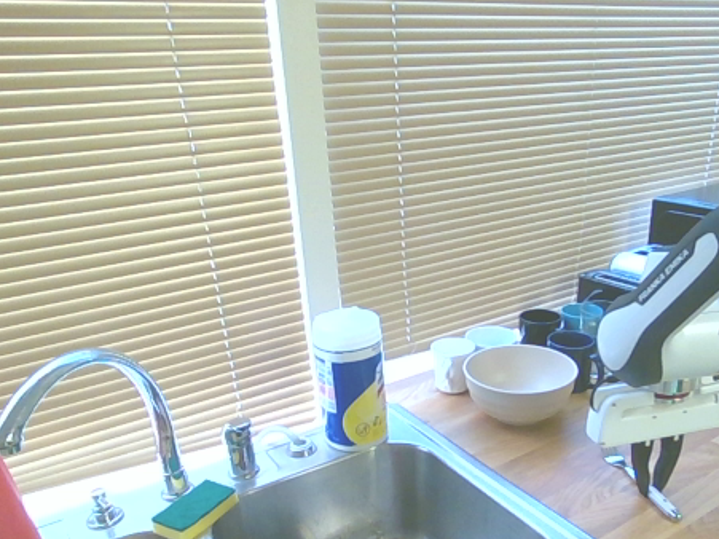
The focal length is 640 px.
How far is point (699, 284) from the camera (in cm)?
55.8
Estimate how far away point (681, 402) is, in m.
0.820
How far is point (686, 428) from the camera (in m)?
0.833
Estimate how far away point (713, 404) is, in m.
0.829
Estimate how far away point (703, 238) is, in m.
0.552
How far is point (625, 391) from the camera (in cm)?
80.0
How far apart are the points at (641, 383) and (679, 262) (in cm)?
14.6
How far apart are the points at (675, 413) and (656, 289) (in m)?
0.277
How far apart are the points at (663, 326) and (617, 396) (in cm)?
20.3
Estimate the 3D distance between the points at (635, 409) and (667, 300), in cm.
24.8
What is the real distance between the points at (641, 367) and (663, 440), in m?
0.258
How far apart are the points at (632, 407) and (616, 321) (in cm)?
18.5
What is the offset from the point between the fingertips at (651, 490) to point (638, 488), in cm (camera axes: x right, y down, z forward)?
-2.0, -0.4, -0.6
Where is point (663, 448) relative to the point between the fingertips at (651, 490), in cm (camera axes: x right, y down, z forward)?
0.7, -6.1, -2.3
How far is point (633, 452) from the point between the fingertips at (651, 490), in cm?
7.3
